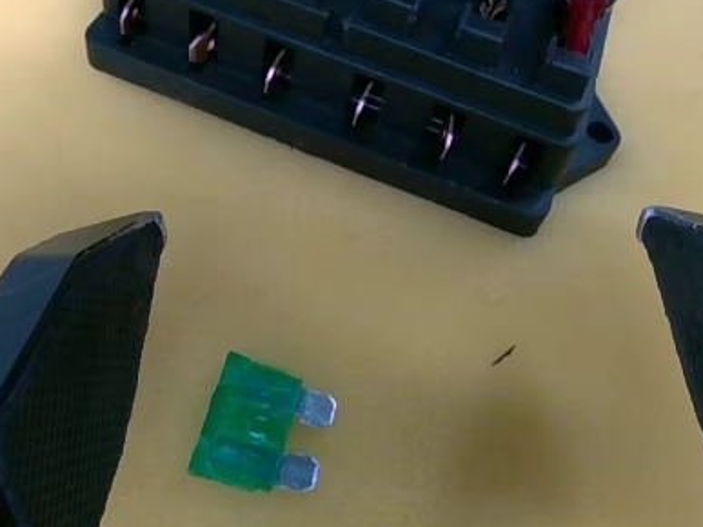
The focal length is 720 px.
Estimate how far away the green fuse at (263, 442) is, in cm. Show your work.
Real size ≈ 1.7 cm
Opposite edges: (248, 489), (286, 373)
Apparent size = √((286 - 248)² + (489 - 373)²) = 122 px
Distance from the camera = focal length × real size / apparent size = 720 × 1.7 / 122 = 10.0 cm
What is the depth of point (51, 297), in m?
0.070
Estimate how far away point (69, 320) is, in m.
0.071
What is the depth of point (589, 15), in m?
0.117
